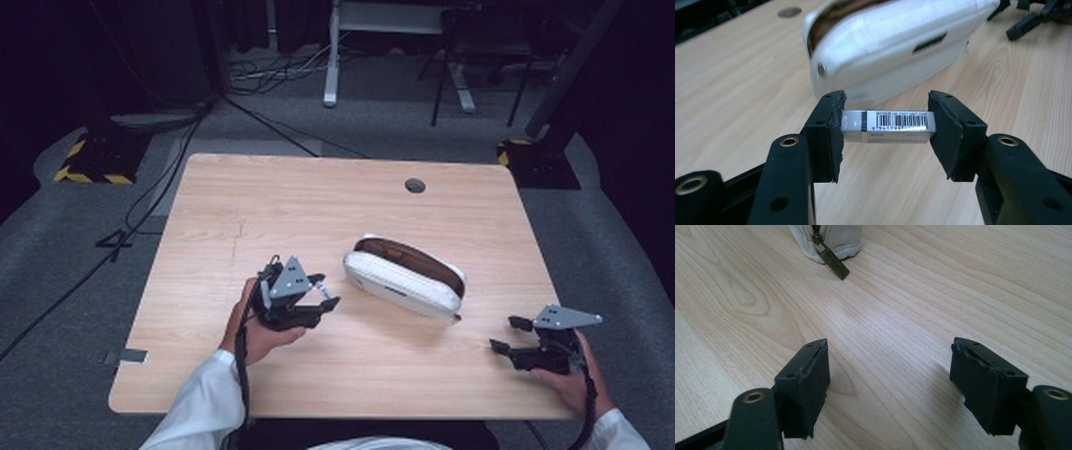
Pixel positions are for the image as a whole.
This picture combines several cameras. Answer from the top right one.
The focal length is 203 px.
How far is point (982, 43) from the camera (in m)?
0.318
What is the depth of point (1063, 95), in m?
0.242
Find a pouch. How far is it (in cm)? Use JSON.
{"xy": [895, 44], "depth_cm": 16.5}
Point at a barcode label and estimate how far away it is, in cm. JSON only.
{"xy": [888, 127], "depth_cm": 9.2}
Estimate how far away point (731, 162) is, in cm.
20.5
